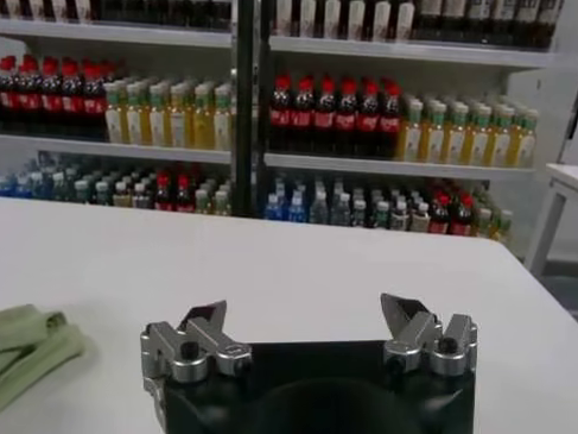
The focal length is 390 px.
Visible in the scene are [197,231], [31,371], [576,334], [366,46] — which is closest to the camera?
[31,371]

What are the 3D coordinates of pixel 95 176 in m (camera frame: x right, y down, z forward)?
(-0.721, -0.150, 1.478)

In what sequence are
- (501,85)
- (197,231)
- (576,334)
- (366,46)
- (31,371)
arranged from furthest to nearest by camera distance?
1. (501,85)
2. (366,46)
3. (197,231)
4. (576,334)
5. (31,371)

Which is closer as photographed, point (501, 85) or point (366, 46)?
point (366, 46)

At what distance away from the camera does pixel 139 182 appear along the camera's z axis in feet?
4.813

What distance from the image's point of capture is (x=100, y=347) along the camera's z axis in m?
0.347

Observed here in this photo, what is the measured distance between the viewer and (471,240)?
0.577 m

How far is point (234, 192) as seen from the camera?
1245 millimetres

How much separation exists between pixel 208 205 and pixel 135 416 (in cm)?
111.5

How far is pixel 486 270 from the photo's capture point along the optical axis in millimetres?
497

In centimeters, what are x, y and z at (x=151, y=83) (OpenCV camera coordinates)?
(-47.8, -46.1, 137.8)

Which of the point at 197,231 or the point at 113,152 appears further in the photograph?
the point at 113,152

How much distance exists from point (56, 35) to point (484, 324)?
1.401 m

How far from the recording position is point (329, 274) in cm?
47.9

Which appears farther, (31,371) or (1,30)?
(1,30)

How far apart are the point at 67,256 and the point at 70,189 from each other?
1.050 meters

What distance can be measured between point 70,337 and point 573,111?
4.341 ft

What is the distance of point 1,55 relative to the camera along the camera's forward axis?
4.844 feet

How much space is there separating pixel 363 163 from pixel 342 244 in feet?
2.461

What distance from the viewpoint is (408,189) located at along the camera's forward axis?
4.788 ft

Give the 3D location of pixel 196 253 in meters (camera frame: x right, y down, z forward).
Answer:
(-0.120, 0.048, 0.512)

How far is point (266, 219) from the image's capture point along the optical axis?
1357 mm

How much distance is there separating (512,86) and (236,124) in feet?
3.433
